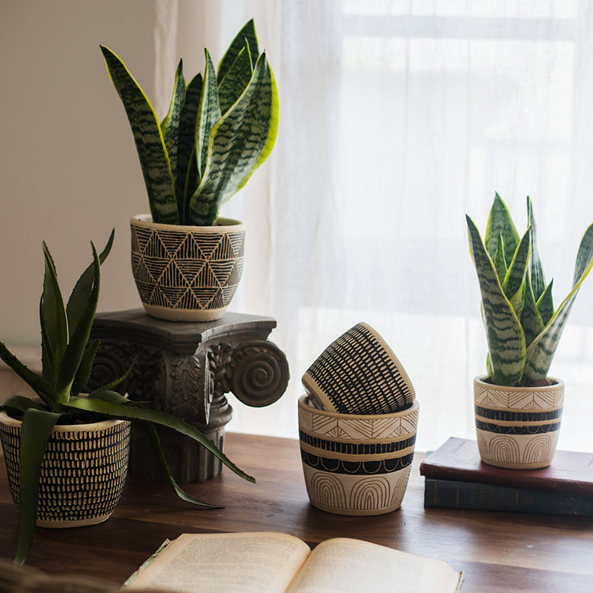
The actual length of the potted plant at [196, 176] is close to 0.37m.
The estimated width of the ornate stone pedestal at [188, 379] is 0.24m.
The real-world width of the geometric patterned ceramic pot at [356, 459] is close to 0.13m.
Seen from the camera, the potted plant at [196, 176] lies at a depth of 1.40m.
